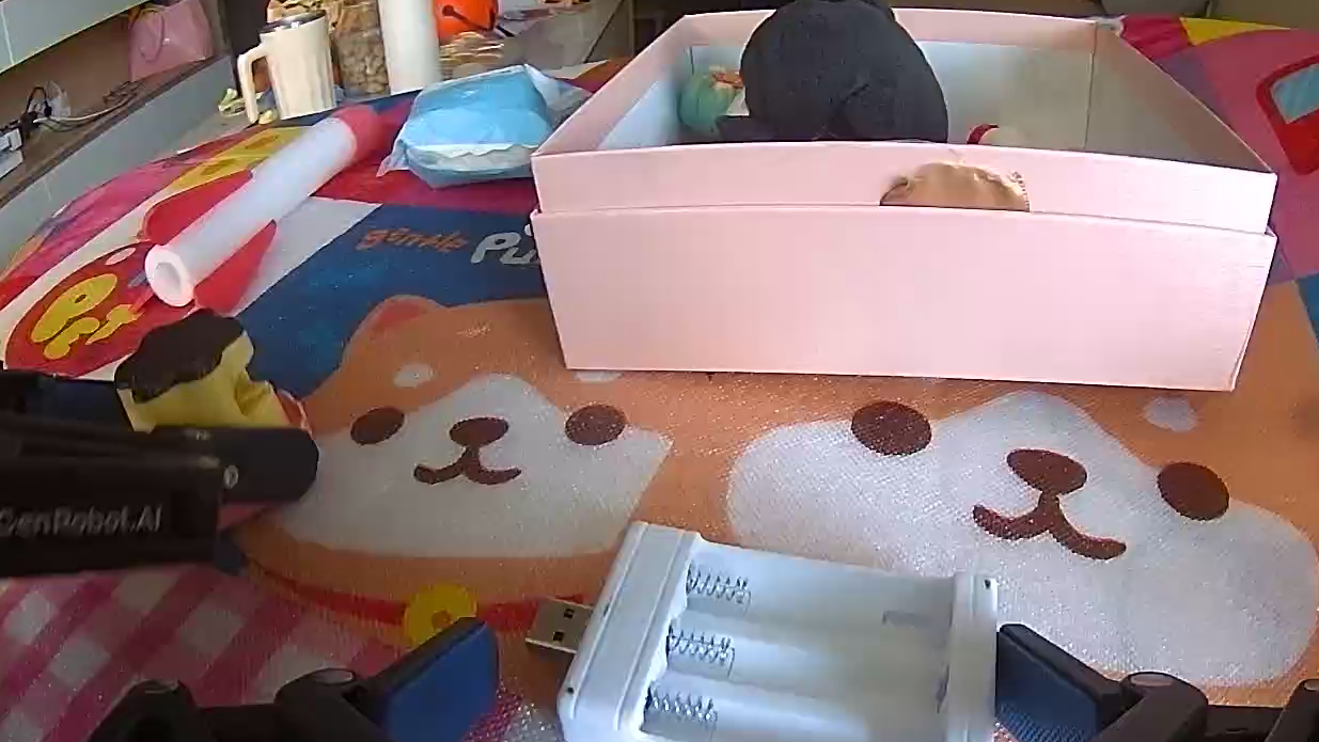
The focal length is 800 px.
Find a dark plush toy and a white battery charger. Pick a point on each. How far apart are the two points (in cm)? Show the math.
Dark plush toy: pixel (839, 70), depth ≈ 24.0 cm
White battery charger: pixel (781, 674), depth ≈ 13.8 cm
Offset in the image plane ≈ 16.5 cm
Depth offset = 24.0 - 13.8 = 10.2 cm
Total distance = √(offset in the image plane² + depth offset²) = √(16.5² + 10.2²) = 19.4 cm
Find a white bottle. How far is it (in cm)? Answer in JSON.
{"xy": [407, 6], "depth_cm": 70.6}
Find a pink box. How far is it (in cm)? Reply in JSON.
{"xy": [898, 289], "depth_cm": 19.4}
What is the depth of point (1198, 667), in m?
0.147
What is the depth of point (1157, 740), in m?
0.069
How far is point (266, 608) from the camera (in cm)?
15.8
